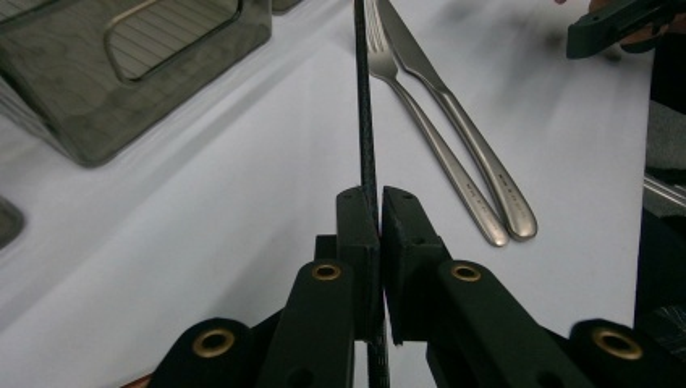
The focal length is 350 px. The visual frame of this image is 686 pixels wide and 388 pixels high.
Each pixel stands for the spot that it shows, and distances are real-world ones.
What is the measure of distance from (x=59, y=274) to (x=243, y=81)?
141mm

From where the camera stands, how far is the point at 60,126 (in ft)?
0.49

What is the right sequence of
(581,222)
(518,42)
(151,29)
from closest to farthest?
(581,222) → (151,29) → (518,42)

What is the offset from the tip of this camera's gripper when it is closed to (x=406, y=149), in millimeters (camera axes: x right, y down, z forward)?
(29, -34, 100)

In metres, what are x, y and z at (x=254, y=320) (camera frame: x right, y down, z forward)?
(-0.038, 0.055, 0.151)

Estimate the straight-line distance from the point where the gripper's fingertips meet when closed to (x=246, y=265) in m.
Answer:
0.08

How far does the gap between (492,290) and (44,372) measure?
16.2 cm

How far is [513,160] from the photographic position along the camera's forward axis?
22.1 centimetres

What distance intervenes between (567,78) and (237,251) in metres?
0.28

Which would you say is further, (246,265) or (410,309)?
(246,265)

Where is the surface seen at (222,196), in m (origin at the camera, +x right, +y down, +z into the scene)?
(-0.062, 0.001, 0.179)

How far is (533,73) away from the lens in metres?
0.27

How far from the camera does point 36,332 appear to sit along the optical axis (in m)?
0.14

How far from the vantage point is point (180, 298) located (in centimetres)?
15.1

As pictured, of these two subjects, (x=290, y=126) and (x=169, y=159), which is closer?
(x=169, y=159)

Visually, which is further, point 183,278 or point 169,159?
point 169,159

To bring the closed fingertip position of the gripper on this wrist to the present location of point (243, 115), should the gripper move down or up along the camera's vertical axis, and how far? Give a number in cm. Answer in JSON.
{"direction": "up", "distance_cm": 5.4}

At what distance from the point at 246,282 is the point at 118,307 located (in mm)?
52

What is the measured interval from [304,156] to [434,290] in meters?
0.14

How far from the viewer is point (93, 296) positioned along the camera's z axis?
0.15 meters

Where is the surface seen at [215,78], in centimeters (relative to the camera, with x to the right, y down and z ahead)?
(-8.0, -7.3, 22.0)

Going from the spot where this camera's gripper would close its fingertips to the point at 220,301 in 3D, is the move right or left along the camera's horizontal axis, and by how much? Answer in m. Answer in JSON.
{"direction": "left", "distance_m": 0.063}

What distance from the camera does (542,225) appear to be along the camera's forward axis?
199 mm

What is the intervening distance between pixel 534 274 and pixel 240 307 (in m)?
0.15

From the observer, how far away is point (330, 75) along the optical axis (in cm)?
23.7

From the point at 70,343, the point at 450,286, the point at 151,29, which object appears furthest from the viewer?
the point at 151,29

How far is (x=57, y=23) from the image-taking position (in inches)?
4.86
